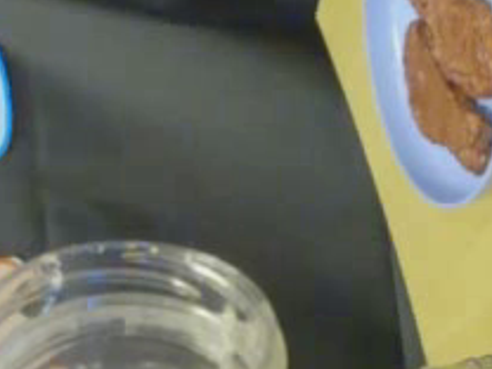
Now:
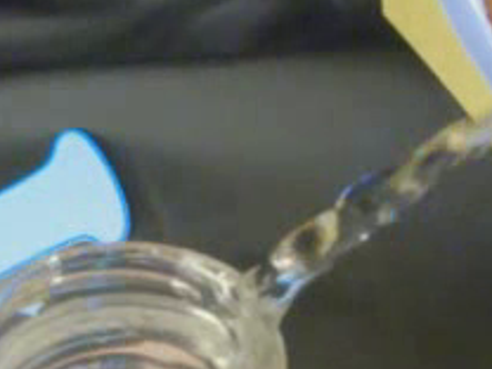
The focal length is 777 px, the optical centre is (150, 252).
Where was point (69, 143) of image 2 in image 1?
out of view
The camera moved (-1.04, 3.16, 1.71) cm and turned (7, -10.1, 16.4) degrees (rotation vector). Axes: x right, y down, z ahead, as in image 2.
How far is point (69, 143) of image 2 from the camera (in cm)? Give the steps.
Match in image 1: out of view, so can't triangulate
Estimated depth ≈ 88.5 cm
